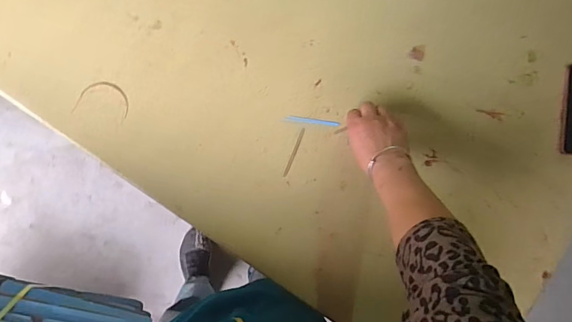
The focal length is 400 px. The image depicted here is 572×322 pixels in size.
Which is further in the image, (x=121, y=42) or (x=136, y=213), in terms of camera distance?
(x=136, y=213)

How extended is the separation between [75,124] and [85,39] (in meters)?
0.140

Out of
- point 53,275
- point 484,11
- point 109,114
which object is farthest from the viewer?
point 53,275

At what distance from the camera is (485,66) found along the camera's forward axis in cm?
71.2

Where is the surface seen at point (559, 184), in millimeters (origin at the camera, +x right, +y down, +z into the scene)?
(484, 42, 693)

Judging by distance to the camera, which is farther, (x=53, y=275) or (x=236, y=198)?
(x=53, y=275)

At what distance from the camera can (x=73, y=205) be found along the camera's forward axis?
1.314m

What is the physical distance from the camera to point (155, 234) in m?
1.336

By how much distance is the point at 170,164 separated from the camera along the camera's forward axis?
2.182 ft

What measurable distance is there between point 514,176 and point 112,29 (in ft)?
2.408

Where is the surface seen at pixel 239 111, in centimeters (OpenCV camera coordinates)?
(-7.9, -8.4, 66.9)

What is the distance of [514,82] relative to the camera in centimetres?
69.2

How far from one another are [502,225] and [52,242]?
1.300 metres

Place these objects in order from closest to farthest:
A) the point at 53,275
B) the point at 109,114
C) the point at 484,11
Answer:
the point at 109,114 → the point at 484,11 → the point at 53,275

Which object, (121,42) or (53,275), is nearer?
(121,42)

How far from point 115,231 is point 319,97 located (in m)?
0.974

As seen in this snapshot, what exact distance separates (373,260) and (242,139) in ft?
1.000

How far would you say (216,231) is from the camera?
26.62 inches

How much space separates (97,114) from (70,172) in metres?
0.782

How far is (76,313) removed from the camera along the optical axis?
0.488 metres

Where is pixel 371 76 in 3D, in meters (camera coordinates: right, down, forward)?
(0.149, -0.147, 0.683)

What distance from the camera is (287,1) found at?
67.3 cm

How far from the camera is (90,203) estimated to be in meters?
1.323
